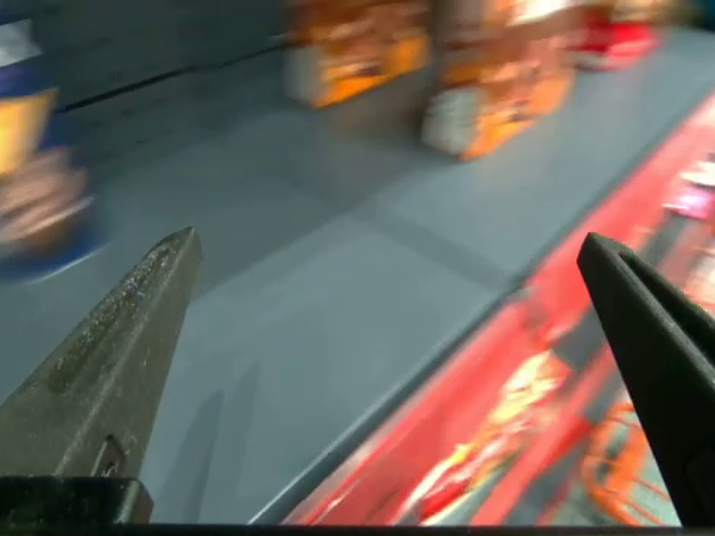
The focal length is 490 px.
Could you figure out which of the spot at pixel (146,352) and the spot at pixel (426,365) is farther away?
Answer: spot at pixel (426,365)
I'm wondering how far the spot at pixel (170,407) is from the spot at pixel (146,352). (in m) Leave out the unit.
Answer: 0.126
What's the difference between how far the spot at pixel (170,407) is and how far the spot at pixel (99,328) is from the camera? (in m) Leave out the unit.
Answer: 0.116
